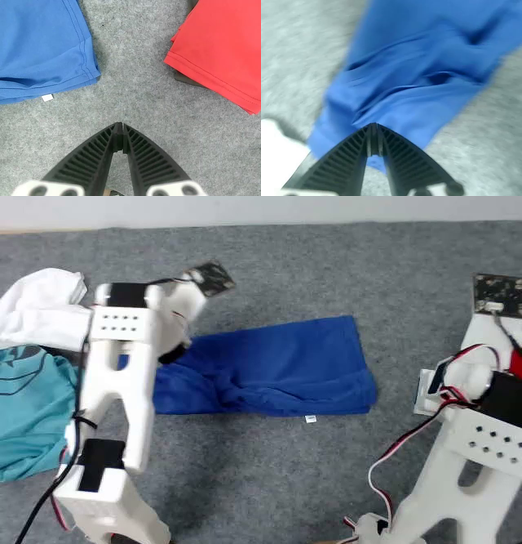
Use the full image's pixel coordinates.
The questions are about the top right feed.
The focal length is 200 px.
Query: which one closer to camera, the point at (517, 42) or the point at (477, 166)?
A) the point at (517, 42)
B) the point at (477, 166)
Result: A)
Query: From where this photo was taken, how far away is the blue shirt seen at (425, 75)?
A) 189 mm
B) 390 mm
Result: A)
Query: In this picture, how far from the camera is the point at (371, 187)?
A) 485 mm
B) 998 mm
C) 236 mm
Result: C)
